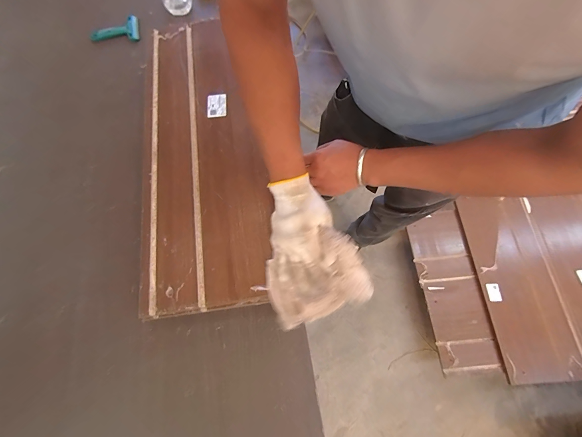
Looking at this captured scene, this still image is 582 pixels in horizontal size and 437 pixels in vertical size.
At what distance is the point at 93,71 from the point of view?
78.5 cm

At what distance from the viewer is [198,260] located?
1.658 feet

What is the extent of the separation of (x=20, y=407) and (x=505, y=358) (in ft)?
4.235

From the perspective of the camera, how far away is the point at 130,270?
58.6 centimetres

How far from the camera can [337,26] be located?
1.019ft

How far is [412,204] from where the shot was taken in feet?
2.290

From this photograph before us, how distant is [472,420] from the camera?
1.000m

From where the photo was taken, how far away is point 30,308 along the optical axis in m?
0.557

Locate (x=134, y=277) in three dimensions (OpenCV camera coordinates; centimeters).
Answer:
(-32.2, 12.1, 58.3)

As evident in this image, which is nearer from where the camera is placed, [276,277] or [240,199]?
[276,277]

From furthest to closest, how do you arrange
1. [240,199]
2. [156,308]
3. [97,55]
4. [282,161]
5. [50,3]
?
[50,3] > [97,55] > [240,199] > [156,308] > [282,161]

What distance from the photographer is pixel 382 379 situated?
3.487ft

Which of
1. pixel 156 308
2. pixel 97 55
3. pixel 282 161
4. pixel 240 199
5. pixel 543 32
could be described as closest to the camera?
pixel 543 32

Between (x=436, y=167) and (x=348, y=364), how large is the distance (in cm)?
94.1

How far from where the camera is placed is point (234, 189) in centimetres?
54.3

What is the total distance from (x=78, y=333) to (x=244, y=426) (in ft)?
1.197

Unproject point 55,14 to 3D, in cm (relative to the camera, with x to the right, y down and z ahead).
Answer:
(-72.4, -62.6, 87.0)

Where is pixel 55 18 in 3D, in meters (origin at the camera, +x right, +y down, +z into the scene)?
(-0.722, -0.612, 0.868)

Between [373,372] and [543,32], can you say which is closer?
[543,32]

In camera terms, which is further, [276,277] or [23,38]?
[23,38]

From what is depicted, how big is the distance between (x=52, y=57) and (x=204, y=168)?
0.703 m

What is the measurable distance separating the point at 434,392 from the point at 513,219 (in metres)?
0.721

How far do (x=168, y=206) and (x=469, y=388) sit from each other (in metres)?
1.205
